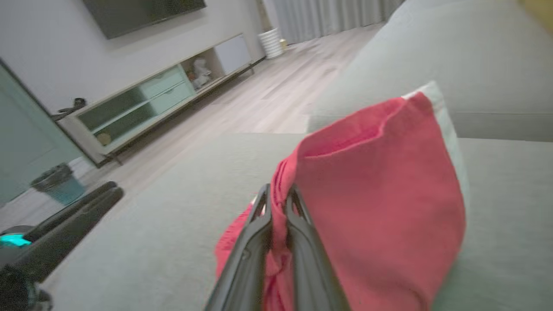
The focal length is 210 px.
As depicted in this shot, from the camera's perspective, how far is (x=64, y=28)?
1614 millimetres

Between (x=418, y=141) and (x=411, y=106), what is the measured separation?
0.023 metres

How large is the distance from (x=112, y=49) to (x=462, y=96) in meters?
2.601

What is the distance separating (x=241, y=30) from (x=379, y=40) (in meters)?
2.782

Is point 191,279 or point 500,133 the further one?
point 500,133

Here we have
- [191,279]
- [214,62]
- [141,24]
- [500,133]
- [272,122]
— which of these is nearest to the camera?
[191,279]

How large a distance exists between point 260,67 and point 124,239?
316.2 centimetres

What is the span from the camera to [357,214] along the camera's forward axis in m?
0.131

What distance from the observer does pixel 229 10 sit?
2.793 m

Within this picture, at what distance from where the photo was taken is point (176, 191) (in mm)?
415

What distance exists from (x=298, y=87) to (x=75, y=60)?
1.900 meters

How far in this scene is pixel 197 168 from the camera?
462 millimetres

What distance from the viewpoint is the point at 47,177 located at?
57.22 inches

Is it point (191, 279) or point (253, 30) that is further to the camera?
point (253, 30)

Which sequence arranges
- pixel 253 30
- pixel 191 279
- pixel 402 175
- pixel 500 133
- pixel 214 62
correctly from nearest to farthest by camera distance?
pixel 402 175, pixel 191 279, pixel 500 133, pixel 214 62, pixel 253 30

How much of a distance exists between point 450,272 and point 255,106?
180.1cm

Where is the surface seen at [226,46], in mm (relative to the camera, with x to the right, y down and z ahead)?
(-571, -1441, 2407)

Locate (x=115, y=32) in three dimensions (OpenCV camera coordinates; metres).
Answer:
(-1.445, -1.261, 1.838)

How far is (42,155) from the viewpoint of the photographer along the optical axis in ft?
5.766

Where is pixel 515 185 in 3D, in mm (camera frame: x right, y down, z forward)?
(234, 13, 197)

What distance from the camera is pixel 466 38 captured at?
0.550 meters

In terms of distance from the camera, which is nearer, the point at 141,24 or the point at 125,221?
the point at 125,221

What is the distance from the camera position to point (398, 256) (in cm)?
13.2
